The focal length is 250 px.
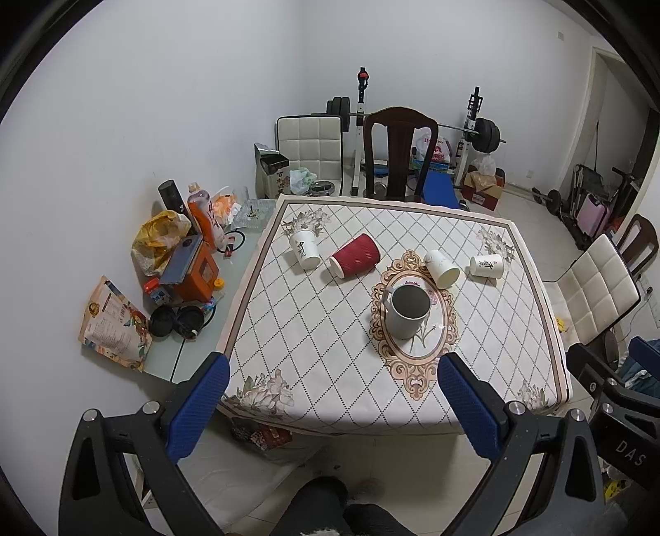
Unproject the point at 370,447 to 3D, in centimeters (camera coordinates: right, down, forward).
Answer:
(16.9, 74.8, 92.9)

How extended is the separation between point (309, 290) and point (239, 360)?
0.24 meters

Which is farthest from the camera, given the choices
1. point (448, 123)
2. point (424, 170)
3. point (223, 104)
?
point (448, 123)

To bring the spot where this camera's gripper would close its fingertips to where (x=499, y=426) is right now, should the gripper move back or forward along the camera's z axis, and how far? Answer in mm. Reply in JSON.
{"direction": "back", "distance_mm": 71}

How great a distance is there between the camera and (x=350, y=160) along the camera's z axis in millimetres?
2406

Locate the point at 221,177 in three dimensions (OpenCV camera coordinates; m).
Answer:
(-0.449, -0.414, 0.903)

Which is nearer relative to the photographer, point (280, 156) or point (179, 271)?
point (179, 271)

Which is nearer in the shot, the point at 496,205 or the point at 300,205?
the point at 300,205

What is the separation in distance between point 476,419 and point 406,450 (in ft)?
3.75

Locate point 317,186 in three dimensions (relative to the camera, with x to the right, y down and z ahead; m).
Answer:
(-0.086, -0.549, 1.433)

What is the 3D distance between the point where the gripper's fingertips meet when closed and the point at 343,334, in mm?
432

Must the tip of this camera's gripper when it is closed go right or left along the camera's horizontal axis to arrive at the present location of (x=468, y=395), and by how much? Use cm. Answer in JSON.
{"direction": "right", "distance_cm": 5.3}

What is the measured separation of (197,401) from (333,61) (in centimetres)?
247.3

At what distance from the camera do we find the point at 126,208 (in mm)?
460

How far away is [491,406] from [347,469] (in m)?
1.11

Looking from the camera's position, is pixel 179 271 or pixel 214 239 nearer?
pixel 179 271

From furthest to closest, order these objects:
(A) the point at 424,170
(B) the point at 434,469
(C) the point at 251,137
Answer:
1. (A) the point at 424,170
2. (C) the point at 251,137
3. (B) the point at 434,469

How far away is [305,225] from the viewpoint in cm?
78.3

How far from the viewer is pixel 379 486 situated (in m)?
0.80

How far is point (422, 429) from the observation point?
1.428 ft

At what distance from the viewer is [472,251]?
2.298 feet

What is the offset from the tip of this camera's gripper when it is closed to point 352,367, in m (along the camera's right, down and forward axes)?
(0.043, 0.149, 0.373)

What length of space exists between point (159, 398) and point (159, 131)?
2.638 feet

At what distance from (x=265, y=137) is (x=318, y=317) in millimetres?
1171

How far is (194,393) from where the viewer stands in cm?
7.8

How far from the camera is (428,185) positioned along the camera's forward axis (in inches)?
70.66

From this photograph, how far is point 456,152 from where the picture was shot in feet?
6.68
